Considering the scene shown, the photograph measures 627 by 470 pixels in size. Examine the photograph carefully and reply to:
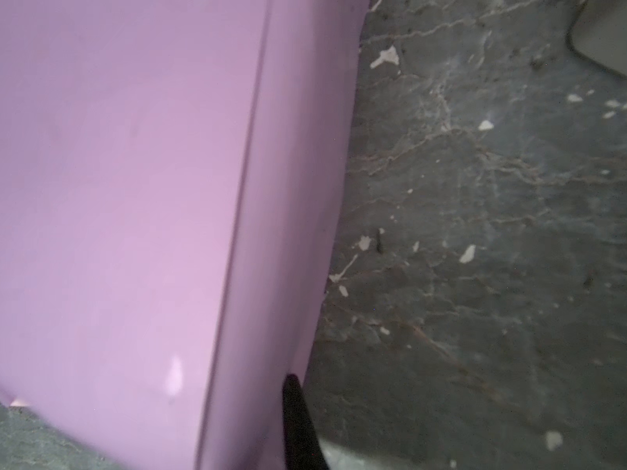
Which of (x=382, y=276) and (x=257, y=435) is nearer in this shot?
(x=257, y=435)

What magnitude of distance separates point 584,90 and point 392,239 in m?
0.078

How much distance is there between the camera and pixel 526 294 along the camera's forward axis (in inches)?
3.97

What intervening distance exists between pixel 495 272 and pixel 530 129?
4.9 centimetres

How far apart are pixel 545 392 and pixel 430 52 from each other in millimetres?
123

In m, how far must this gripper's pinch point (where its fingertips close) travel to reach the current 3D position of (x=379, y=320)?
0.044

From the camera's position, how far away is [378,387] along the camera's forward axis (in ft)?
0.352

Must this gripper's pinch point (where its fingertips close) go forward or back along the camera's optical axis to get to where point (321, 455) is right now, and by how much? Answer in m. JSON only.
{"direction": "back", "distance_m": 0.033}

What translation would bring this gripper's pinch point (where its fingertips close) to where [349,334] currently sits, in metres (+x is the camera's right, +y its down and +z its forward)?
(0.026, -0.012, 0.017)

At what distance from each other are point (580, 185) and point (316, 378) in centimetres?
11.5

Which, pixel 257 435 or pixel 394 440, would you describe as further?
pixel 394 440

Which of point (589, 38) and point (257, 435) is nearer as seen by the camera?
point (257, 435)

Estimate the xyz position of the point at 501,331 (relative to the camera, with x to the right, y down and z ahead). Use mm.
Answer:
(66, 32, 102)

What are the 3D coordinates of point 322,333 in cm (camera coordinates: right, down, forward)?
(0.3, 3.9, 11.2)

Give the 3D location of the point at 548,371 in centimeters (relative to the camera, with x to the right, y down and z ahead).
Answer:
(7.9, 4.3, 9.9)

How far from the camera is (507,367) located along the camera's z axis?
101mm

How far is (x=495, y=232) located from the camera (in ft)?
0.340

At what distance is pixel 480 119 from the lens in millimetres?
106

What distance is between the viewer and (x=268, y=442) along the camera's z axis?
0.062 metres

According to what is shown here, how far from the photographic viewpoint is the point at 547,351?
9.9cm

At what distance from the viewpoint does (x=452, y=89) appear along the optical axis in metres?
0.108

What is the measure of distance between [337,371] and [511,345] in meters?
0.062

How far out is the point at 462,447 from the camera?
10.2cm

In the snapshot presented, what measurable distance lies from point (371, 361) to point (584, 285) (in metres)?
0.075

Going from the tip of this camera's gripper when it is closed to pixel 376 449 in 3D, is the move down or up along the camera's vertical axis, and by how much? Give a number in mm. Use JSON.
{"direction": "down", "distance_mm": 28}
